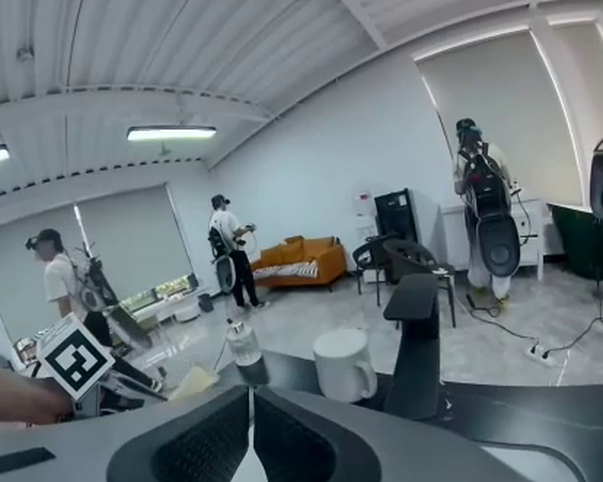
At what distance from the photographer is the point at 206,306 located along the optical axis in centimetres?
319.7

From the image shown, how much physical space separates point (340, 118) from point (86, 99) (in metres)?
2.869

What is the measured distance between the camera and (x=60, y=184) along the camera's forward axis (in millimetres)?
2159

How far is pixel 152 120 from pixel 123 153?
866 mm

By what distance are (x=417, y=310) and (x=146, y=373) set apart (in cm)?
257.8

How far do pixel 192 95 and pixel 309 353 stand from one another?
301.0 centimetres

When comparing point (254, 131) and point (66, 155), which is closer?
point (66, 155)

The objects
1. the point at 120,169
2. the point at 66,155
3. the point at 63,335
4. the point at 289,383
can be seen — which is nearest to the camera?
the point at 63,335

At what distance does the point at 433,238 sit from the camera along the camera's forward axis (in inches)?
101.41

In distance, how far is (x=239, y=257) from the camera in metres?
2.747

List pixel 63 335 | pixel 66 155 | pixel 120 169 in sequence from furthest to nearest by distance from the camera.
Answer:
pixel 120 169 > pixel 66 155 > pixel 63 335

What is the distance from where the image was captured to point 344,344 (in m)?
0.294

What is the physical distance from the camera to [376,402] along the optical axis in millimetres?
269

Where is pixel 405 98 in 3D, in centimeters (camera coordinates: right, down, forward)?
(126.4, -169.0, 239.6)

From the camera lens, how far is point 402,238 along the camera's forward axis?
2.425m

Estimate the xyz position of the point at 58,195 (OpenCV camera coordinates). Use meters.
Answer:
(-3.593, -0.879, 2.140)

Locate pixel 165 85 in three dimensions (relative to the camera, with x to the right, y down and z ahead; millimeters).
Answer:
(-1339, -1730, 1856)

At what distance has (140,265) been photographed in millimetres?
3103

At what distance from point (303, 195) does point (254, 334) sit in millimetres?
3060

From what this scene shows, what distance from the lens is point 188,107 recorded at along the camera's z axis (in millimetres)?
2176

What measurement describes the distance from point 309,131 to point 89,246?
150.00 inches

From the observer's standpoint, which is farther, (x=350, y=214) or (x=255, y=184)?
(x=255, y=184)

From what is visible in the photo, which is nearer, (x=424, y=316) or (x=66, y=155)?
(x=424, y=316)
